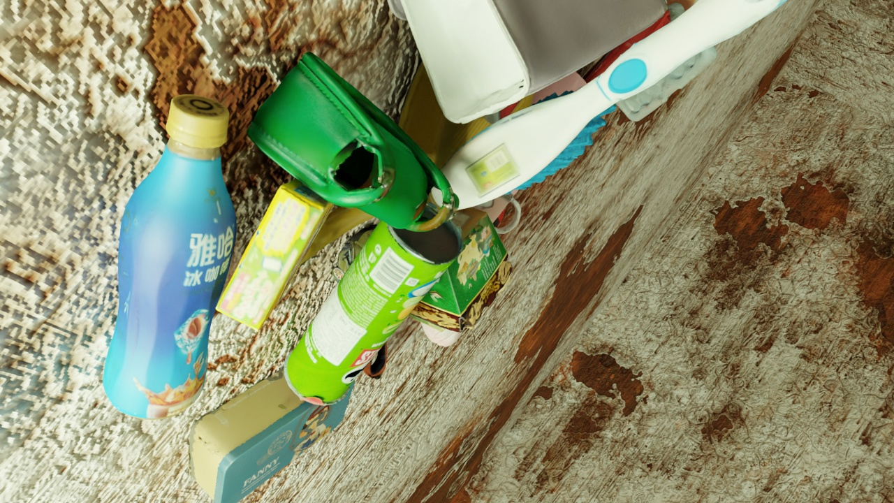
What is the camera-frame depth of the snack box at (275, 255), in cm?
44.4
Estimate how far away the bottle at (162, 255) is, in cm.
39.3
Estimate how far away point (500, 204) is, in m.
0.691
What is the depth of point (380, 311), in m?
0.541
